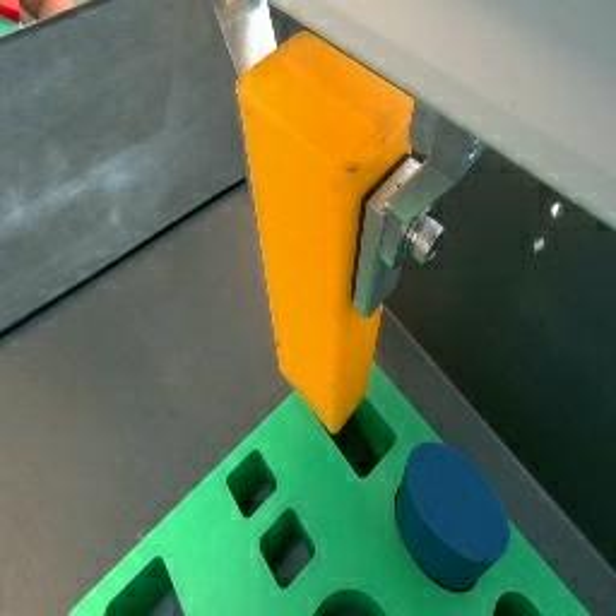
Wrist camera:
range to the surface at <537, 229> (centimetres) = 24
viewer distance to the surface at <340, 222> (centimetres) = 12
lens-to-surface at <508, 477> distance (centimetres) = 28
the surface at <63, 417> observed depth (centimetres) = 34
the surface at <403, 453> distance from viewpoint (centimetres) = 25
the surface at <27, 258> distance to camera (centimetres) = 40
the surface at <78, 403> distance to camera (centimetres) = 35
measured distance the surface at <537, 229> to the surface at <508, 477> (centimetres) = 14
